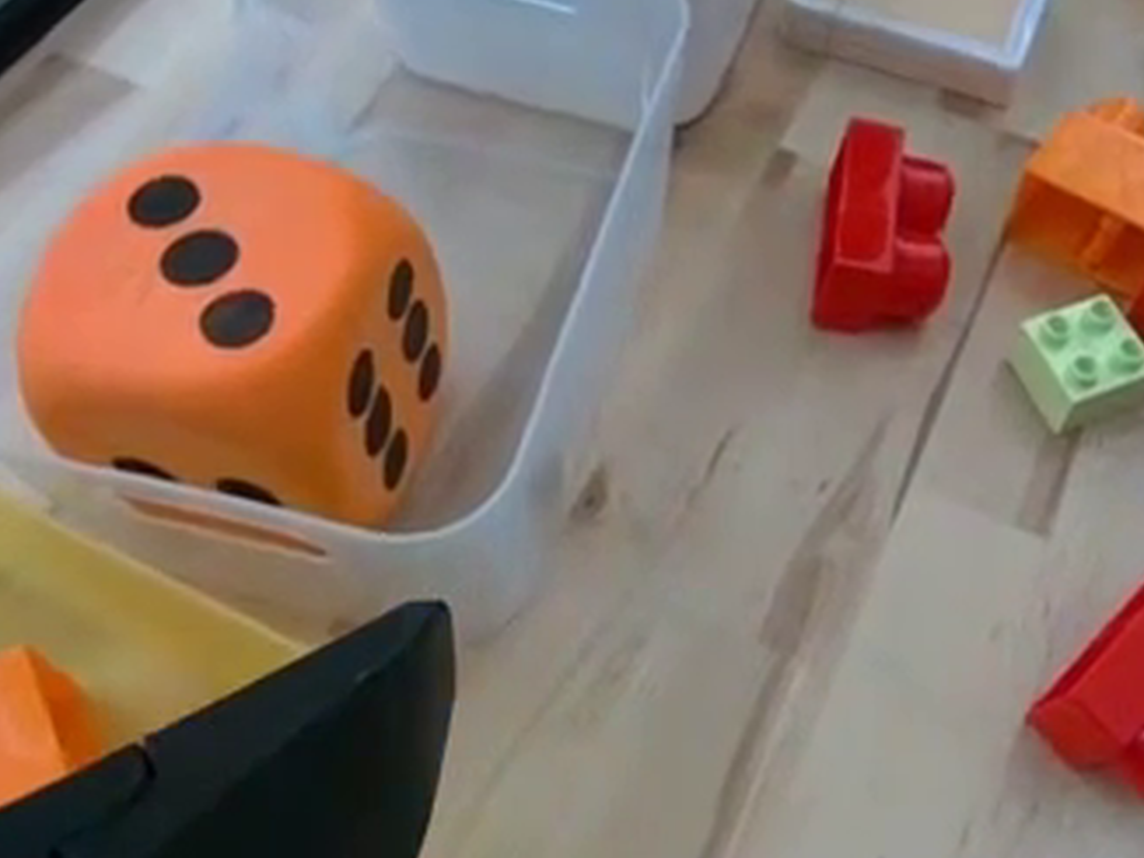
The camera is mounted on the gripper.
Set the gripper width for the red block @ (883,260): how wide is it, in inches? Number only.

1.6

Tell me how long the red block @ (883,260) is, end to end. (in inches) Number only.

2.4

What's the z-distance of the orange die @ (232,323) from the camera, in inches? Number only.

10.1

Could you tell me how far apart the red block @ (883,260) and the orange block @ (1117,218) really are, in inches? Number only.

3.1

